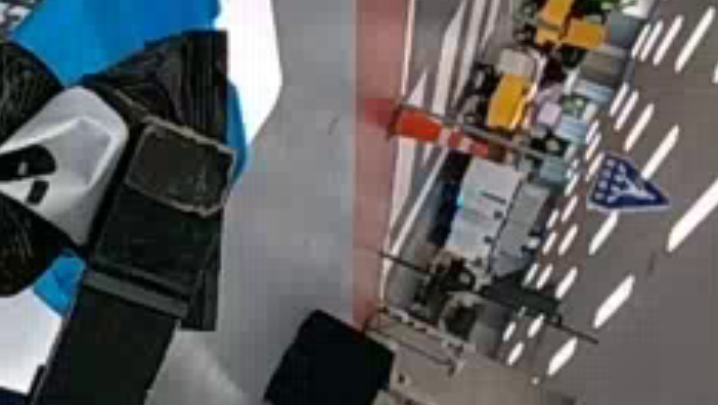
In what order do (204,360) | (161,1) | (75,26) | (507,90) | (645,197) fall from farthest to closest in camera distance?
(507,90) → (645,197) → (204,360) → (161,1) → (75,26)

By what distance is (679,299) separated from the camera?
5.298 meters

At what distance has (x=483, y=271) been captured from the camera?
8.721 m

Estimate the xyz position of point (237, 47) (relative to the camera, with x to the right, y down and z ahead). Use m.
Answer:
(-0.130, -0.164, 0.686)

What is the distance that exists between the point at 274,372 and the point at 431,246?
4.392 m

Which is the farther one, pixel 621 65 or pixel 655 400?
pixel 621 65

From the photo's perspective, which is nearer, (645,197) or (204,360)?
(204,360)

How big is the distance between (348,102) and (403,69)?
39.99 inches

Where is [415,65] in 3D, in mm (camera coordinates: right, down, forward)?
(412, -1046, 5103)

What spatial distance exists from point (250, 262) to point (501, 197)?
5590 mm

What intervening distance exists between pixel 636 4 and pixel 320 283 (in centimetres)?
729.5

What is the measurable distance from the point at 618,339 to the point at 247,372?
3.512m

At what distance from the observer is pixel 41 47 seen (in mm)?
342

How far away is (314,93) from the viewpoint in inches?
132.66

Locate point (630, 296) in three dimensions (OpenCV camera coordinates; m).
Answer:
(2.348, 0.813, 6.185)

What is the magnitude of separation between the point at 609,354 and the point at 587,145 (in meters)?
4.200

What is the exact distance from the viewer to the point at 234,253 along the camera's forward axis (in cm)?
320.8

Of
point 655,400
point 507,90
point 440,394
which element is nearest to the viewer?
point 655,400

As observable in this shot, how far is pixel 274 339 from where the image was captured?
442.8 centimetres

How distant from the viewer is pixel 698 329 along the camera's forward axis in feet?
15.838

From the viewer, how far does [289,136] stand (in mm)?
3290

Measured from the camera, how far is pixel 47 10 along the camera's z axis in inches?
13.36
